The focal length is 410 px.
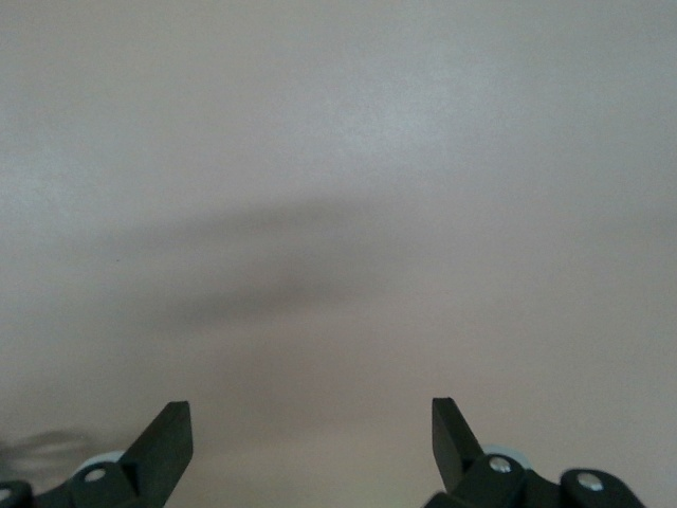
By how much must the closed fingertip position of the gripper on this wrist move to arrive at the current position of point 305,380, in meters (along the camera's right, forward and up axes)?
(-0.040, 0.414, -0.117)

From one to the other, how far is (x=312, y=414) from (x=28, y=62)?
575mm

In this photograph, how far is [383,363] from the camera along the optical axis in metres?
0.572

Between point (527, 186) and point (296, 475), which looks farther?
point (296, 475)

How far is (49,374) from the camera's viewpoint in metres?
0.577

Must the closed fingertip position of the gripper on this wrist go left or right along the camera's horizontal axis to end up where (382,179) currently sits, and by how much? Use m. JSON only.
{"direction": "right", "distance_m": 0.062}

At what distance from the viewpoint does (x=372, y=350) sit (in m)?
0.568

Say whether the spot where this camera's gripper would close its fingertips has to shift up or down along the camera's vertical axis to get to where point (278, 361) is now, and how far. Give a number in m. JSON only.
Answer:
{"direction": "down", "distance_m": 0.088}

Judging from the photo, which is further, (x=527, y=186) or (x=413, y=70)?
(x=527, y=186)

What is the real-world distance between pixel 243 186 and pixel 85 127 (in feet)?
0.675

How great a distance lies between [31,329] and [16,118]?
28.0 cm

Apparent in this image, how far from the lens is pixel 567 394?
22.91 inches

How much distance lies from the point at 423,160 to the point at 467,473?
1.449 feet

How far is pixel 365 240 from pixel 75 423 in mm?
502

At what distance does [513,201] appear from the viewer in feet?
1.705

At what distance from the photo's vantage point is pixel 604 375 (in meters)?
0.575

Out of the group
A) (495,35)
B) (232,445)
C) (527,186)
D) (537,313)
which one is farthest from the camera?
(232,445)

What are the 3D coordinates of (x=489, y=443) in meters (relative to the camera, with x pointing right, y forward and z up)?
(0.218, 0.599, -0.277)

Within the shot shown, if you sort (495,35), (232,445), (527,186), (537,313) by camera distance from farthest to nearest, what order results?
(232,445)
(537,313)
(527,186)
(495,35)

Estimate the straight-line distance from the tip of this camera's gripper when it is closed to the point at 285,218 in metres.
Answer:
0.382

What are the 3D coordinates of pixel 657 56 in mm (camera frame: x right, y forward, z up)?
(371, 477, 234)

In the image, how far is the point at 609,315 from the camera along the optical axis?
1.818 feet

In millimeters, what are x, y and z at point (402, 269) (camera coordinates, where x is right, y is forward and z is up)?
(81, 541, -18)

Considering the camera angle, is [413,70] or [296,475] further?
[296,475]

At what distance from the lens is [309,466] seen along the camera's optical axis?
23.99 inches

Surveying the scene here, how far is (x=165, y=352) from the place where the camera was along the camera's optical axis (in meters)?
0.569

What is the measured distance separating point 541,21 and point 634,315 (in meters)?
0.401
